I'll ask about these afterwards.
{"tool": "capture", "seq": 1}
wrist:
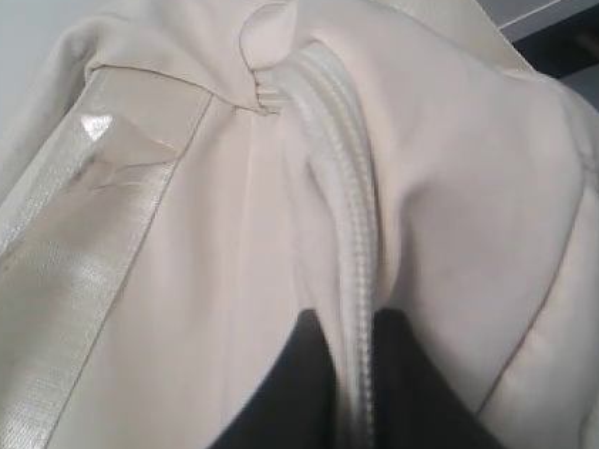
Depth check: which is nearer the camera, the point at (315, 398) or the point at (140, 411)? the point at (315, 398)
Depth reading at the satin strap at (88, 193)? 0.232 m
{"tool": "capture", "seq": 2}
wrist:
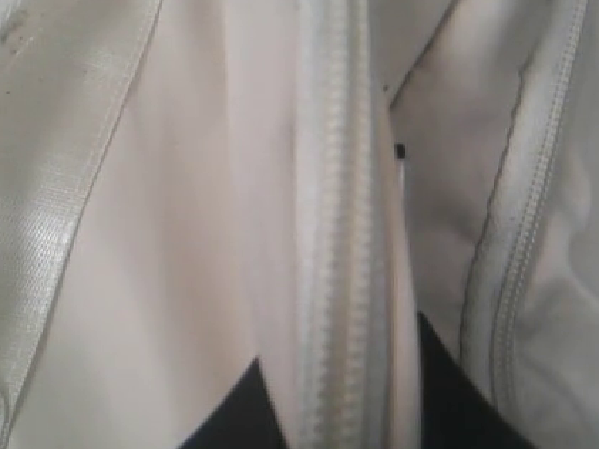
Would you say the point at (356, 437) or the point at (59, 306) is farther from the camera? the point at (59, 306)
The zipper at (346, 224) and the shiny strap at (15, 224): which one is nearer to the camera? the zipper
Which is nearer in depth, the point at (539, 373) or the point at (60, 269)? the point at (60, 269)
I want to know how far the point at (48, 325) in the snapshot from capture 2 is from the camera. 0.190 m
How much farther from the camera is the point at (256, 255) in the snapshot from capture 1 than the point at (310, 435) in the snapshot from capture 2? 0.163 m
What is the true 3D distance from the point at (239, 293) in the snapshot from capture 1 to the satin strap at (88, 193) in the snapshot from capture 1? 0.059 m
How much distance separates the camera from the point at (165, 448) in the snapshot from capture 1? 0.225 m
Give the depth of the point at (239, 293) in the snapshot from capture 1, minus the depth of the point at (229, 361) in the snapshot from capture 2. 0.055 m
